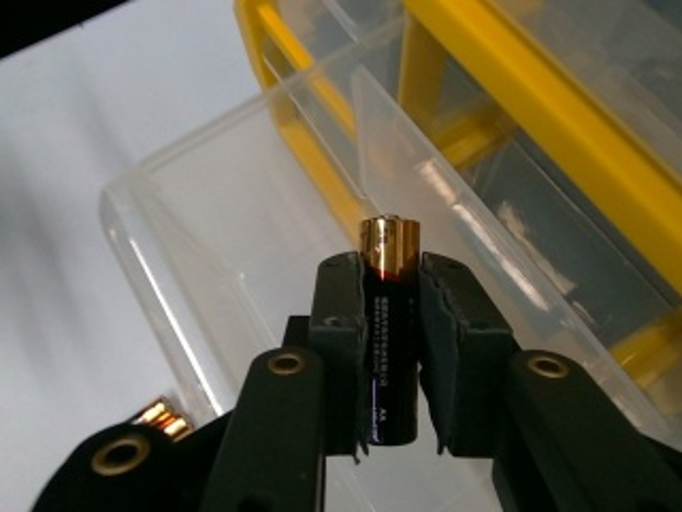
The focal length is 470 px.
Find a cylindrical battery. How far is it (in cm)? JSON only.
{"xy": [388, 231], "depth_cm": 9.6}
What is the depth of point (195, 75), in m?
0.382
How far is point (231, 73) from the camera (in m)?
0.381
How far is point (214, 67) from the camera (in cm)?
38.4
